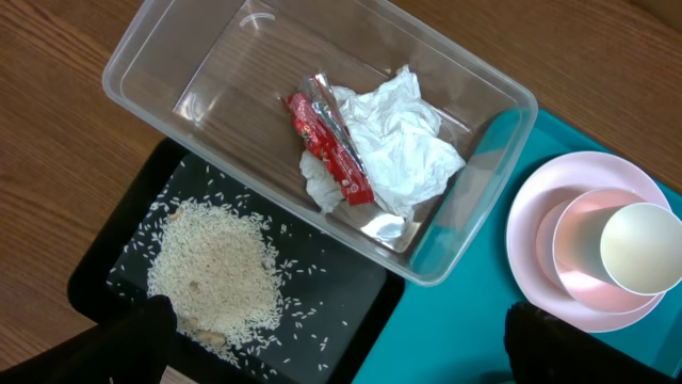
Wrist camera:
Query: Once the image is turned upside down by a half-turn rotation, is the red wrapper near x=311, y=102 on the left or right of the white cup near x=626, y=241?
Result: Right
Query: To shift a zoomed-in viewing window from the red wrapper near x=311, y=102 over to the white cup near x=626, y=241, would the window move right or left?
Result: Right
